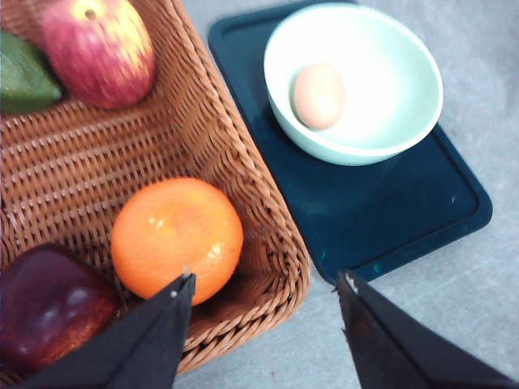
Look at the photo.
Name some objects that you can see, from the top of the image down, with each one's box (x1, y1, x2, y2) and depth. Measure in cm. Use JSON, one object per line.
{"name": "brown wicker basket", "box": [0, 0, 310, 372], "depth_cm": 27.3}
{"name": "red apple", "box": [41, 0, 156, 108], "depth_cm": 23.8}
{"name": "dark blue tray", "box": [209, 1, 492, 284], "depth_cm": 29.9}
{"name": "light green bowl", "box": [264, 3, 443, 165], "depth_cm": 32.5}
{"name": "green cucumber", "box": [0, 30, 62, 113], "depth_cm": 25.1}
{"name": "brown egg", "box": [292, 63, 345, 130], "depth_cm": 32.2}
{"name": "orange fruit", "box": [111, 177, 243, 305], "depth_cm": 20.4}
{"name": "red apple", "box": [0, 244, 118, 375], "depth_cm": 18.2}

